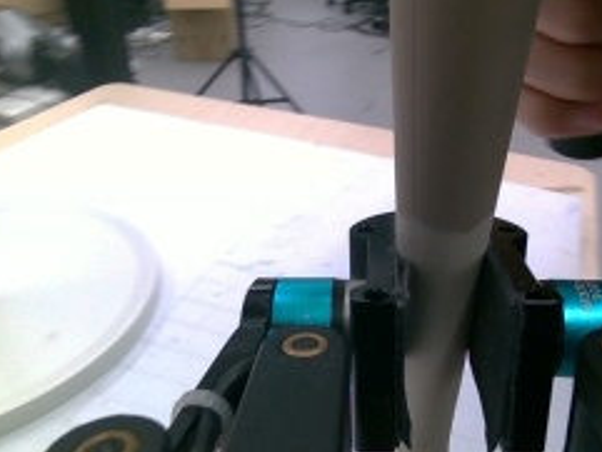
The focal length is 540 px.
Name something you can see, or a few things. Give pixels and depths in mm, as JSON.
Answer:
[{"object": "spatula", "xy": [438, 245], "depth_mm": 83}]

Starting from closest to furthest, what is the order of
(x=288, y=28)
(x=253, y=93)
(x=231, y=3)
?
(x=253, y=93), (x=231, y=3), (x=288, y=28)

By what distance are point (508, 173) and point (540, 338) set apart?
1.472 ft

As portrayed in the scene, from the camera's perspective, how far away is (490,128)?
2.77 inches

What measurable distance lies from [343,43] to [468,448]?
9.730 feet

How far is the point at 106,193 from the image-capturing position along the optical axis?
17.99 inches

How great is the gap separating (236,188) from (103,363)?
198 millimetres

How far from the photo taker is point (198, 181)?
471 mm

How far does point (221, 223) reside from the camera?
0.418 m

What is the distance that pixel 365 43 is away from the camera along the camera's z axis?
9.863 feet

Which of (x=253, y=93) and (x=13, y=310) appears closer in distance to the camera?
(x=13, y=310)

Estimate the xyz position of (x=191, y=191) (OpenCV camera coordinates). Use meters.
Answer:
(-0.087, -0.028, 0.458)

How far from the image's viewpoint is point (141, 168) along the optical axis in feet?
1.612

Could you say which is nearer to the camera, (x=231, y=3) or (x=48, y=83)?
(x=48, y=83)

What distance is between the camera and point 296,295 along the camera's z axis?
89 millimetres

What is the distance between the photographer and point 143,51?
2736mm

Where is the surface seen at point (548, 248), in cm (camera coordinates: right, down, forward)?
(18.5, 1.7, 38.3)
